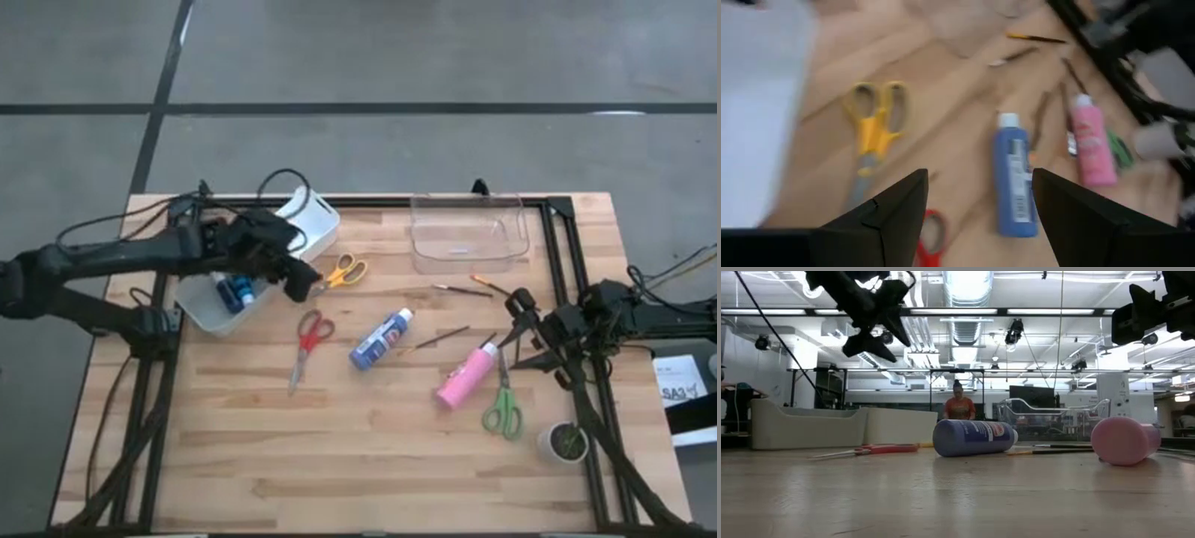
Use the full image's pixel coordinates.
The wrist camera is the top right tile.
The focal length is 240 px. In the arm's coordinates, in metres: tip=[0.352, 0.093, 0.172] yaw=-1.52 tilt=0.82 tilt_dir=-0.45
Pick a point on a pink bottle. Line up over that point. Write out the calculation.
Pink bottle: pixel (1089, 145)
Spot straight below the gripper: (894, 205)
Offset right in the image ≈ 0.309 m
Offset up in the image ≈ 0.102 m
Image right, in the arm's axes = (cos(yaw), sin(yaw)) = (cos(-1.52), sin(-1.52)) = (0.051, -0.999)
Image up, in the arm's axes = (-sin(yaw), cos(yaw)) = (0.999, 0.051)
Move = offset right × image right + offset up × image up = 0.309 × (0.051, -0.999) + 0.102 × (0.999, 0.051) = (0.118, -0.303) m
Goal = tip + move = (0.352, 0.093) + (0.118, -0.303) = (0.470, -0.210) m
Length of the move = √(0.118² + (-0.303)²) = 0.325 m
Lined up before moving (within 0.02 m)? 0.325 ≥ 0.02, so no
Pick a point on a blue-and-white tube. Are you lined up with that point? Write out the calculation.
Blue-and-white tube: pixel (1011, 174)
Spot straight below the gripper: (894, 205)
Offset right in the image ≈ 0.133 m
Offset up in the image ≈ 0.037 m
Image right, in the arm's axes = (cos(yaw), sin(yaw)) = (cos(-1.52), sin(-1.52)) = (0.051, -0.999)
Image up, in the arm's axes = (-sin(yaw), cos(yaw)) = (0.999, 0.051)
Move = offset right × image right + offset up × image up = 0.133 × (0.051, -0.999) + 0.037 × (0.999, 0.051) = (0.044, -0.131) m
Goal = tip + move = (0.352, 0.093) + (0.044, -0.131) = (0.396, -0.038) m
Length of the move = √(0.044² + (-0.131)²) = 0.138 m
Lined up (within 0.02 m)? 0.138 ≥ 0.02, so no
